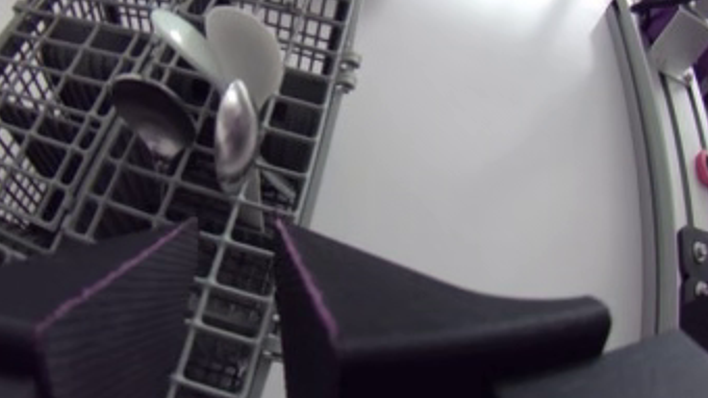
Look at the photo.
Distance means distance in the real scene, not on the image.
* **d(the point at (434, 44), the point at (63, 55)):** 28.4 cm
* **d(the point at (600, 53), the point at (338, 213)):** 32.2 cm
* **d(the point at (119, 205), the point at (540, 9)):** 42.5 cm
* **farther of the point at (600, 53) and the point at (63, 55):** The point at (600, 53)
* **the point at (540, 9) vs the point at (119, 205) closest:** The point at (119, 205)
